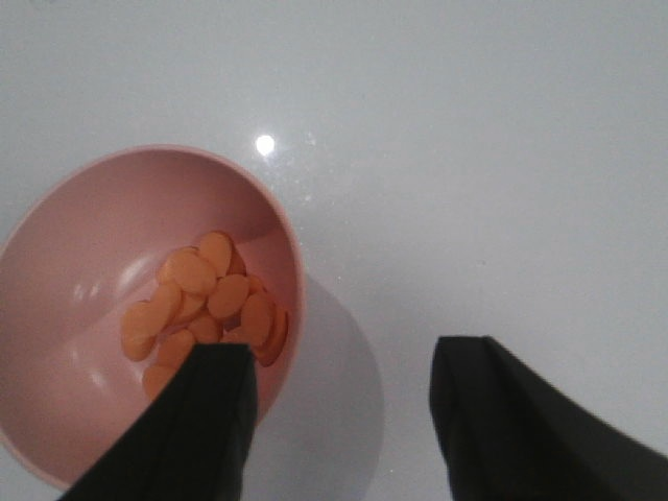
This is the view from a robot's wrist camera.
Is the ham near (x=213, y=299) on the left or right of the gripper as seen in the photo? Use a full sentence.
From the hand's current position, the ham near (x=213, y=299) is to the left.
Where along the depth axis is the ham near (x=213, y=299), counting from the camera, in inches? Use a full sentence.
The scene depth at the ham near (x=213, y=299) is 9.4 inches.
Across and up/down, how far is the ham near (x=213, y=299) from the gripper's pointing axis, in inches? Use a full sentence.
The sideways and vertical offset from the gripper's axis to the ham near (x=213, y=299) is 2.3 inches to the left and 1.6 inches down.
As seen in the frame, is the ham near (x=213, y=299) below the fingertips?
No.
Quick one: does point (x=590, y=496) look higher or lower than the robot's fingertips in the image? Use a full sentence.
Point (x=590, y=496) is lower in the image.
